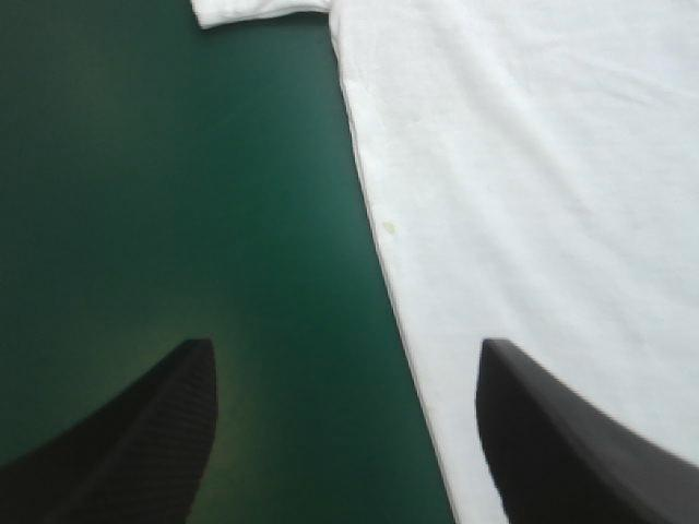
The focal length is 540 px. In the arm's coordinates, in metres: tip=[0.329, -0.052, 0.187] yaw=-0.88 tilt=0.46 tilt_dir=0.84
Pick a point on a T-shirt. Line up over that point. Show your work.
T-shirt: pixel (546, 186)
Where the gripper would land: (368, 331)
Error right in the picture ≈ 0.075 m
Error up in the picture ≈ 0.058 m
Picture right, in the arm's axes = (cos(yaw), sin(yaw)) = (cos(-0.88), sin(-0.88)) = (0.637, -0.771)
Picture up, in the arm's axes = (-sin(yaw), cos(yaw)) = (0.771, 0.637)
Move = error right * picture right + error up * picture up = 0.075 * (0.637, -0.771) + 0.058 * (0.771, 0.637) = (0.092, -0.021) m
New position = tip + move = (0.329, -0.052) + (0.092, -0.021) = (0.421, -0.073) m
Length of the move = sqrt(0.092^2 + (-0.021)^2) = 0.094 m
Lined up before the move (within 0.02 m)? 0.094 >= 0.02, so no
